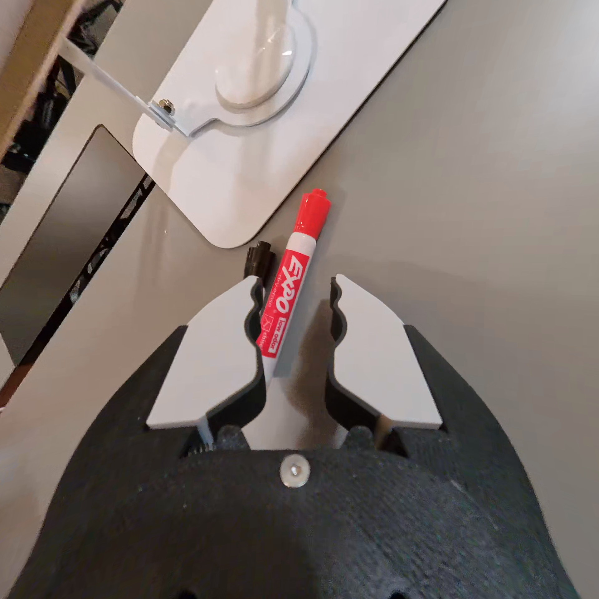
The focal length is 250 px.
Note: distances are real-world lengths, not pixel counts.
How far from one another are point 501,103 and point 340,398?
0.561 feet

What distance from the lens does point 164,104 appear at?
0.180 metres

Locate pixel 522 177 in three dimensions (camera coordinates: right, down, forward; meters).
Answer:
(0.111, -0.061, 0.125)

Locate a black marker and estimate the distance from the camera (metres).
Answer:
(259, 259), 0.156 metres

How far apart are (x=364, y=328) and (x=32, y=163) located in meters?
2.093

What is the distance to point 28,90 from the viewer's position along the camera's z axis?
0.063 meters

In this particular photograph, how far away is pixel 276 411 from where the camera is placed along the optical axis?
0.162m

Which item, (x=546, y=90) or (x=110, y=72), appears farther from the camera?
(x=110, y=72)

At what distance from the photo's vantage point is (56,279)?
0.256 metres

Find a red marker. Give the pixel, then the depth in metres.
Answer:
(293, 288), 0.148 metres

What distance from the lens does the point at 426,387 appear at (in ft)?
0.233

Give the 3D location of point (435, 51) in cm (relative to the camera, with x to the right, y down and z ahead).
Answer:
(7.8, -14.2, 14.4)

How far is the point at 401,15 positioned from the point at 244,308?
0.196 metres

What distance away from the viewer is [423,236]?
0.458 ft

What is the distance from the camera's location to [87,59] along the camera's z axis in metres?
0.091

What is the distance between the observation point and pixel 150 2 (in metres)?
0.235

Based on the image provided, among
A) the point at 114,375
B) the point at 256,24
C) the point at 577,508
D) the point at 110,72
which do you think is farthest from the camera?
the point at 110,72

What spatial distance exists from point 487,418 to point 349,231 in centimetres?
11.7
